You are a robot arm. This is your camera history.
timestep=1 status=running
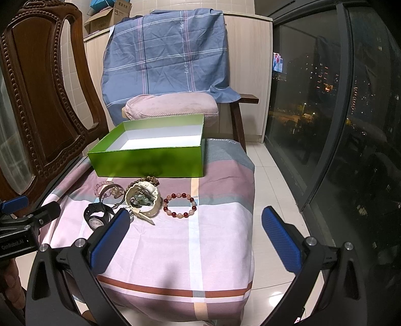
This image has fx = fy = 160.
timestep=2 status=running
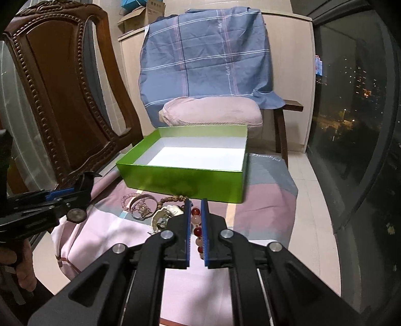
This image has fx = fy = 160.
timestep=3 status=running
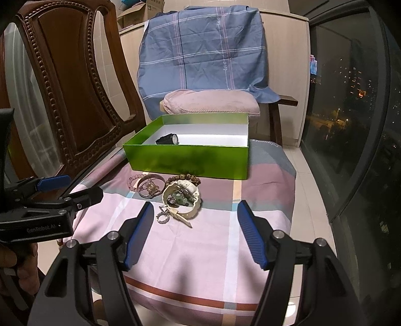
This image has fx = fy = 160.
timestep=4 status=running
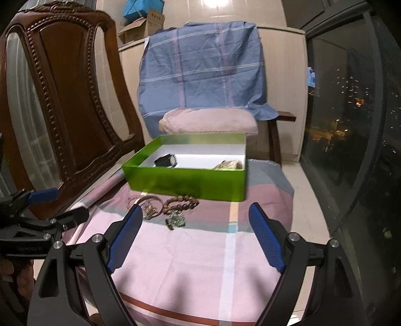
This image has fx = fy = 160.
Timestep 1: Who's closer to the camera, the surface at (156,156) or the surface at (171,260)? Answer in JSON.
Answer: {"answer": "surface at (171,260)"}
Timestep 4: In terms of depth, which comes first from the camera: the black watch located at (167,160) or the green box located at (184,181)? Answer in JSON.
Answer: {"answer": "green box"}
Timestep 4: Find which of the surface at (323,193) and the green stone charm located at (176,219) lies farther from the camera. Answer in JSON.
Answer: {"answer": "surface at (323,193)"}
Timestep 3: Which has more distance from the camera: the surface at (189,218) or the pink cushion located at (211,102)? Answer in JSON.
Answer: {"answer": "pink cushion located at (211,102)"}
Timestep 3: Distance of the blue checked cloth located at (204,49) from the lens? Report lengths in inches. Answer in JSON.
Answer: {"answer_in": 35.3}
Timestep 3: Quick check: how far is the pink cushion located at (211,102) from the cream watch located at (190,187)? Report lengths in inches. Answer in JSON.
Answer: {"answer_in": 15.2}
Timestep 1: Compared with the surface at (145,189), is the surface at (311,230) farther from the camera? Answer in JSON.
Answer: {"answer": true}
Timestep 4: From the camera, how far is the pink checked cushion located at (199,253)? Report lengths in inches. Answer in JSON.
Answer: {"answer_in": 8.2}
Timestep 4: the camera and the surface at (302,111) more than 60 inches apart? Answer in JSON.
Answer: {"answer": false}
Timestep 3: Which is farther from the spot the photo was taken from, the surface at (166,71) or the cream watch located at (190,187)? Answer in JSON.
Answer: {"answer": "surface at (166,71)"}
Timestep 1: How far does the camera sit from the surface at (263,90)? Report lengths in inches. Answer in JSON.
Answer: {"answer_in": 42.5}
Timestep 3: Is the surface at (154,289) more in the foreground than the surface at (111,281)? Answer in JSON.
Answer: {"answer": false}
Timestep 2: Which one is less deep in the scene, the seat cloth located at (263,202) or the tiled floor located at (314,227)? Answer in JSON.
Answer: {"answer": "seat cloth"}
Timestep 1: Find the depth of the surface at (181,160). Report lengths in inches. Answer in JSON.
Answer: {"answer_in": 11.9}
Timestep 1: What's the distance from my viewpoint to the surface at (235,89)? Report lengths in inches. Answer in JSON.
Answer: {"answer_in": 43.0}
